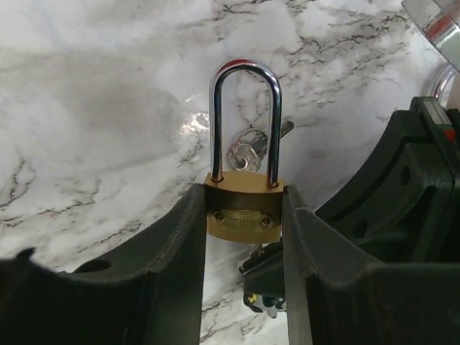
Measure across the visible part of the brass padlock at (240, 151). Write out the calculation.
Physical span ≈ 2.4 cm
Opposite edges: (212, 151), (278, 151)
Span in the image = 278 − 212 = 66 px
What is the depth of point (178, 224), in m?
0.10
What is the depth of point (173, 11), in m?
0.17
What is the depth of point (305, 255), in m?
0.08
